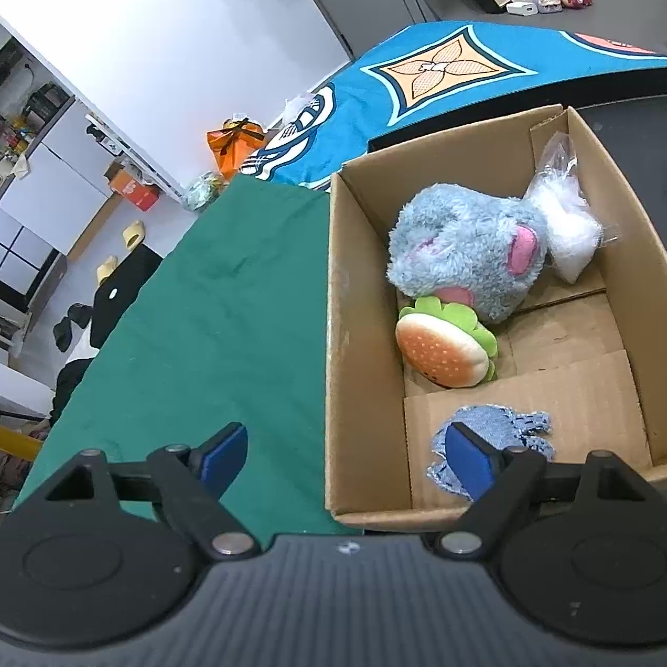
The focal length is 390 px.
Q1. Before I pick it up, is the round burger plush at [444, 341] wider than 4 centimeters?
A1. Yes

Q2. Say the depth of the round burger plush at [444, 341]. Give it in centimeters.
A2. Depth: 20.6 centimeters.

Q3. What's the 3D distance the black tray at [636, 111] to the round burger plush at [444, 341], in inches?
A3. Around 12.4 inches, point to point.

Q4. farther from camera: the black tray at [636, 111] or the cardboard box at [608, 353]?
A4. The black tray is deeper.

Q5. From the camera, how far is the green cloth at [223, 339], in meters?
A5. Estimated at 0.383 meters.

